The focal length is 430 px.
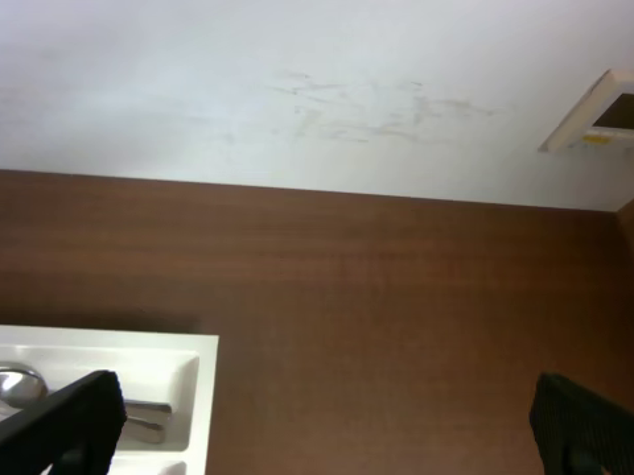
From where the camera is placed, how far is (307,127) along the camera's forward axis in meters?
0.532

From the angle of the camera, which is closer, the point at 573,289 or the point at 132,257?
the point at 132,257

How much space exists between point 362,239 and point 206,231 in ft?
0.714

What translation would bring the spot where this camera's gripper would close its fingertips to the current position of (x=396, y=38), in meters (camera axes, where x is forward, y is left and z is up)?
(0.330, -0.079, 0.233)

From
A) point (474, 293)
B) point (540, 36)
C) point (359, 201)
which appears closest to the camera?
point (540, 36)

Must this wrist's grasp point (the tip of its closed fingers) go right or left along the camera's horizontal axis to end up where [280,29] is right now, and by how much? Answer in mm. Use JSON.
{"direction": "left", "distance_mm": 36}

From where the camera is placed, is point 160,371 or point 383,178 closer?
point 160,371

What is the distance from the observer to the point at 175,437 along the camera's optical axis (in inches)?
17.59

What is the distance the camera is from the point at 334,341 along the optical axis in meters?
0.535

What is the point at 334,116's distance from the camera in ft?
1.696

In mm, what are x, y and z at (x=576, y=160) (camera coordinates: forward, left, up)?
(597, -368, 110)

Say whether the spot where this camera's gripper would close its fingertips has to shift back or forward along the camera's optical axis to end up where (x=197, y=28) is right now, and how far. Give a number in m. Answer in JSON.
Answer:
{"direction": "forward", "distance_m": 0.317}

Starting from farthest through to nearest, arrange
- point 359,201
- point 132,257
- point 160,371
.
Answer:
1. point 359,201
2. point 132,257
3. point 160,371

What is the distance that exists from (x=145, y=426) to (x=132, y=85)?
370 millimetres

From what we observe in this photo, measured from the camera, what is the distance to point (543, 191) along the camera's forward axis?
0.665 meters

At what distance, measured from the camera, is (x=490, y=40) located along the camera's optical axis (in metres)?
0.428

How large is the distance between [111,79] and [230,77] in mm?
129

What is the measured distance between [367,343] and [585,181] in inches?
16.61

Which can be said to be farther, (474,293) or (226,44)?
(474,293)

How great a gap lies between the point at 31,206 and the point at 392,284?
0.493 meters

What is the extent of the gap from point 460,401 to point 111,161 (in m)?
0.548

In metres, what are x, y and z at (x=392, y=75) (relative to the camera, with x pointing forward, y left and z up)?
(0.465, -0.083, 0.177)

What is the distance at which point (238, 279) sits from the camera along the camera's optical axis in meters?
0.558

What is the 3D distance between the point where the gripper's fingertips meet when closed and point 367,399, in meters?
0.444

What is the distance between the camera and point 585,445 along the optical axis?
2.97 inches

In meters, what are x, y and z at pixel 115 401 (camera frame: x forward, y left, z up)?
(0.094, 0.044, -0.036)

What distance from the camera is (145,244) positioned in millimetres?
563
